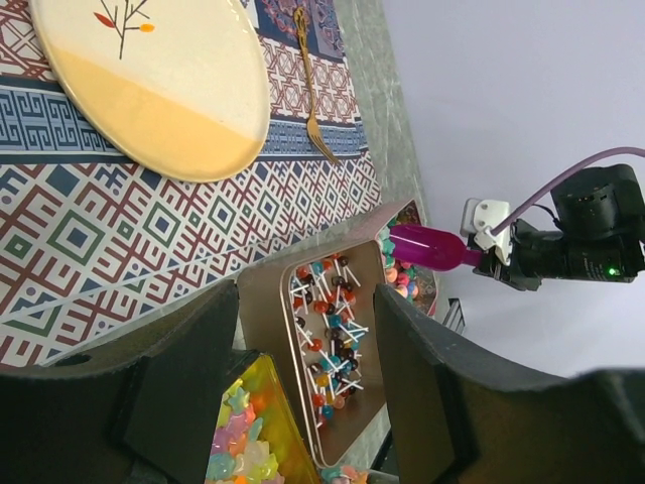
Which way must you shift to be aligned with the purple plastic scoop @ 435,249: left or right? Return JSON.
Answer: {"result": "right"}
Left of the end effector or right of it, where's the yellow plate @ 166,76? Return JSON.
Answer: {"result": "left"}
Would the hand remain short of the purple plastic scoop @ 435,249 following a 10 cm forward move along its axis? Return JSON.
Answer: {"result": true}
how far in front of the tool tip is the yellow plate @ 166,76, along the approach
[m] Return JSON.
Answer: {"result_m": 0.208}
